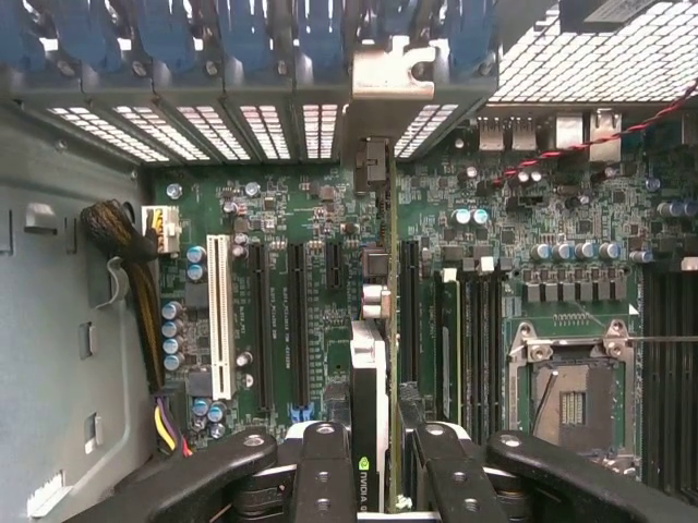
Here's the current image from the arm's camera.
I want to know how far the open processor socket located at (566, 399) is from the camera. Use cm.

about 24.6 cm

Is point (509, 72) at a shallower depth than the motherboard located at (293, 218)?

yes

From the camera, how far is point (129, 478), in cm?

about 17.4 cm

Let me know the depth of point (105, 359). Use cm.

about 18.8 cm

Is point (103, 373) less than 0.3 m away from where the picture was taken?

yes

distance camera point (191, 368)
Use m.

about 0.232 m

